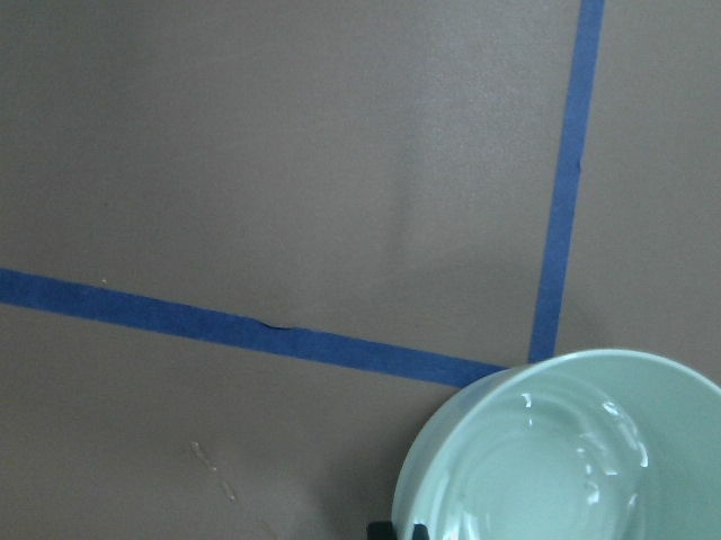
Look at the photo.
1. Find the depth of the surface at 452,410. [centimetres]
Looks like 17.5 centimetres.
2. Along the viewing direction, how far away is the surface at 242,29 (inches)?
It's about 6.7 inches away.
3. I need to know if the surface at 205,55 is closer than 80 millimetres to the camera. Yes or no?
No
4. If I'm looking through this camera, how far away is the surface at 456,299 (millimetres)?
Its depth is about 182 millimetres.
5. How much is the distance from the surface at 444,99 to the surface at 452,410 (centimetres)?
I get 10.8 centimetres.
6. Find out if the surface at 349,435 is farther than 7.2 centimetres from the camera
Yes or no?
Yes
